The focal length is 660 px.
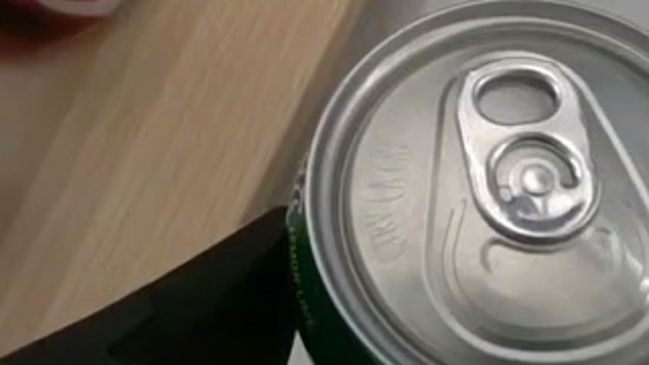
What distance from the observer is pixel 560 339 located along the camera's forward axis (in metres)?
0.070

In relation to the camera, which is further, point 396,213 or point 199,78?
point 199,78

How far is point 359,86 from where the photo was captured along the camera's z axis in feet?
0.276

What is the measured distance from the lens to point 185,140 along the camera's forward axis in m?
0.158

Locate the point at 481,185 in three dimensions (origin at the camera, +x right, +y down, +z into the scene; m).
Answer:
(0.019, 0.000, 0.076)

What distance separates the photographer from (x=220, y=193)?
0.494 feet

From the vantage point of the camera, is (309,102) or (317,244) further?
(309,102)

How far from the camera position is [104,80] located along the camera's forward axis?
6.58 inches

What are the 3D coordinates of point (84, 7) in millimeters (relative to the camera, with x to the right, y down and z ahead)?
(-58, -43, 166)

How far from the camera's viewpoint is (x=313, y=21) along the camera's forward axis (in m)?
0.175

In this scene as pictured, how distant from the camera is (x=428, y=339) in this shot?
72mm

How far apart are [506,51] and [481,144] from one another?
0.015 m

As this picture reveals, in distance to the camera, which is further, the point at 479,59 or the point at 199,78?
the point at 199,78

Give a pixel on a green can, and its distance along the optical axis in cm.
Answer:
(540, 211), 7.5 cm

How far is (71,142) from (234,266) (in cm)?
9.0

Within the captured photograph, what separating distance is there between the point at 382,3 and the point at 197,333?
18.1 centimetres

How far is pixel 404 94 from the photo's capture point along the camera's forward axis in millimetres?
84
